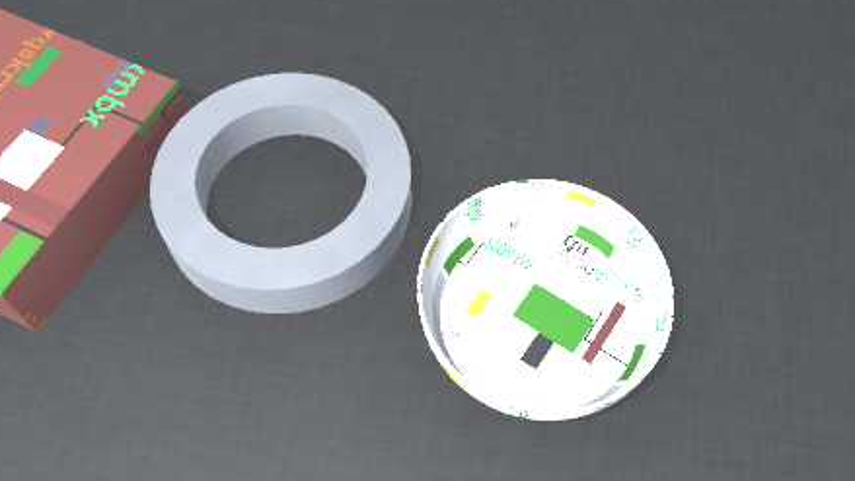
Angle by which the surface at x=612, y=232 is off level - 72 deg
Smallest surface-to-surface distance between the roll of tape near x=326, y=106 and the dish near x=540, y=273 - 0.019 m
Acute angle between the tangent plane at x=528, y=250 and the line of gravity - 90 deg
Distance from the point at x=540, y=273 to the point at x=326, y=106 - 0.126 m
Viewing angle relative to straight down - 29 deg
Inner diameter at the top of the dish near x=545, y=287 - 0.102 m
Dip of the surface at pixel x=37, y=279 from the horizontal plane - 90 deg
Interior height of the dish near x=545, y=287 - 0.027 m
